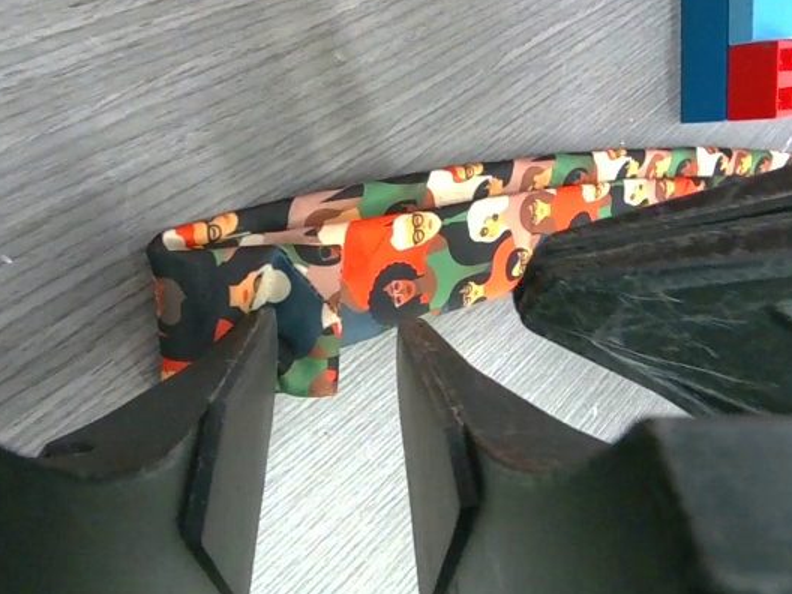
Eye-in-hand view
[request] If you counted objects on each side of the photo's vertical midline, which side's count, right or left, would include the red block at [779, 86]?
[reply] right
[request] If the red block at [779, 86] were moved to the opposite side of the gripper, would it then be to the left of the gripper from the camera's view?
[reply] yes
